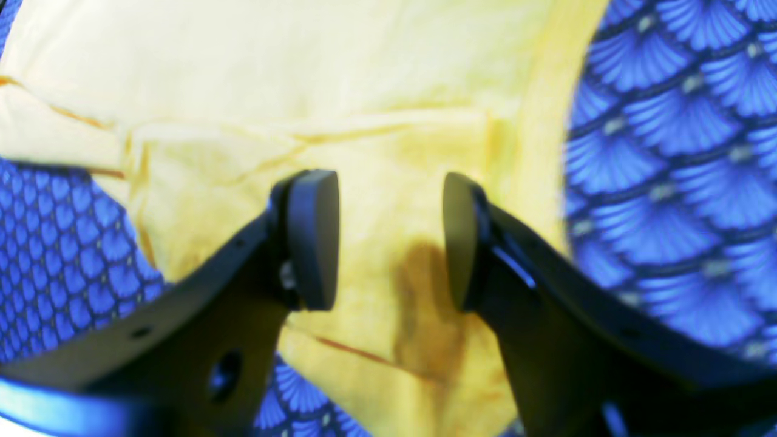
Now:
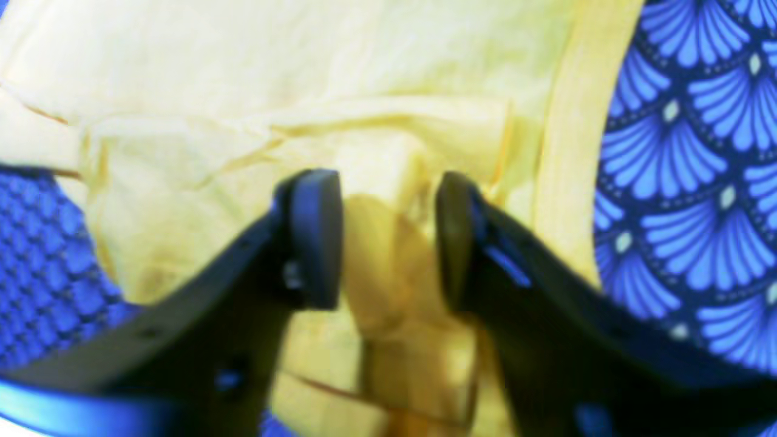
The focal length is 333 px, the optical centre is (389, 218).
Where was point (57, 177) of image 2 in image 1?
[93, 175]
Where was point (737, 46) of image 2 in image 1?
[671, 72]
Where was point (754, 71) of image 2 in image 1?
[686, 91]
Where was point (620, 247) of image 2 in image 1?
[581, 230]
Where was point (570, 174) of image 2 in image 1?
[542, 175]
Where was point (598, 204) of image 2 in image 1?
[563, 200]
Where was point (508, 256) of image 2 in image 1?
on the gripper
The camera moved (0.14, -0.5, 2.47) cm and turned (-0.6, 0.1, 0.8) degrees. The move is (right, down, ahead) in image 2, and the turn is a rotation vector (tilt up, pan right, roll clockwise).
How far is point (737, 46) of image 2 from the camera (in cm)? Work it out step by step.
In image 1: (671, 72)
Lens distortion: too large to triangulate
Depth ≈ 9.3 cm
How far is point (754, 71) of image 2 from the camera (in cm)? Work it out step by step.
In image 1: (686, 91)
Lens distortion: too large to triangulate
Depth ≈ 9.2 cm
